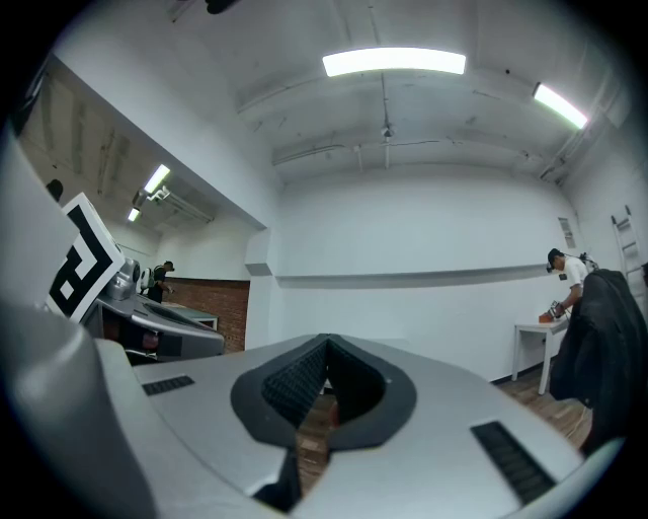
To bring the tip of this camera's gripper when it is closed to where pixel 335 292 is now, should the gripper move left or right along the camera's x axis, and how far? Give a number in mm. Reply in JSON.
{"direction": "right", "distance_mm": 134}

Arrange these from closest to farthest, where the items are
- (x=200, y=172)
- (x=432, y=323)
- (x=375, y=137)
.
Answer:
(x=200, y=172), (x=432, y=323), (x=375, y=137)

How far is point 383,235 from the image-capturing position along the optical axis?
1.847m

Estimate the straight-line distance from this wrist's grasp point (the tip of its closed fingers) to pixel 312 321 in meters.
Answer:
2.029

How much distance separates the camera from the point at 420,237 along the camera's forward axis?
67.09 inches

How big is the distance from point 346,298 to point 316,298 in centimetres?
41.6

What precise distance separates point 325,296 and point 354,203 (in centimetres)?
136.5

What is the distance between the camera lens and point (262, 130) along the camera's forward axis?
69.69 inches

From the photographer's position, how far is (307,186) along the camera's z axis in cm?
242.6

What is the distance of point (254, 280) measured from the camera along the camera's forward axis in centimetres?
219.9

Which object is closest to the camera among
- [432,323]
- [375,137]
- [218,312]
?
[432,323]

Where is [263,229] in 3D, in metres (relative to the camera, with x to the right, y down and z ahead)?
(-0.942, -0.480, 2.196)

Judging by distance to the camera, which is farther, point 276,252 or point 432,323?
point 276,252

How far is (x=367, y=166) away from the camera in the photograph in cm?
218.5

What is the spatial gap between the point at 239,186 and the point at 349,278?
1.835 metres

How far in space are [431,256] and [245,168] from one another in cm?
258.0

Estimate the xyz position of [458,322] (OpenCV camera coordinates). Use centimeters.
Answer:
(159.6, 74.3, 143.5)

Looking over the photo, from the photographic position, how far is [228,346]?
91.66 inches

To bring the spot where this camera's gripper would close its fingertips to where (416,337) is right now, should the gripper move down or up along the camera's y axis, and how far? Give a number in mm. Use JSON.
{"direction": "down", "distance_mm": 846}

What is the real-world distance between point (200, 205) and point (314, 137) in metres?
3.202

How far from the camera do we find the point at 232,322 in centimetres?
241.5

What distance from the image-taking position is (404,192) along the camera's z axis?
1914mm

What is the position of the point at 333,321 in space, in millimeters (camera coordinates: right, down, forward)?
(98, 781, 1898)

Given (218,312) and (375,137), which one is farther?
(218,312)

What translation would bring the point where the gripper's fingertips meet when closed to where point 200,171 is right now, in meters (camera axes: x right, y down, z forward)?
(-1.221, -0.932, 1.019)

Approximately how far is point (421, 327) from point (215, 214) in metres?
4.599
